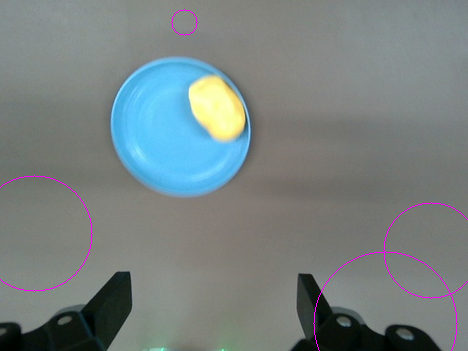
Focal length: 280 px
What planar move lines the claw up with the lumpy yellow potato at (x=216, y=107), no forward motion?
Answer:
12 millimetres to the left and 124 millimetres up
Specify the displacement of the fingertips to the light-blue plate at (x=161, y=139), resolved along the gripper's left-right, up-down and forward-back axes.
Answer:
100 millimetres to the left, 85 millimetres up and 278 millimetres forward
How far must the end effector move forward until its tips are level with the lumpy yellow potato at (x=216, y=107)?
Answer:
217 millimetres
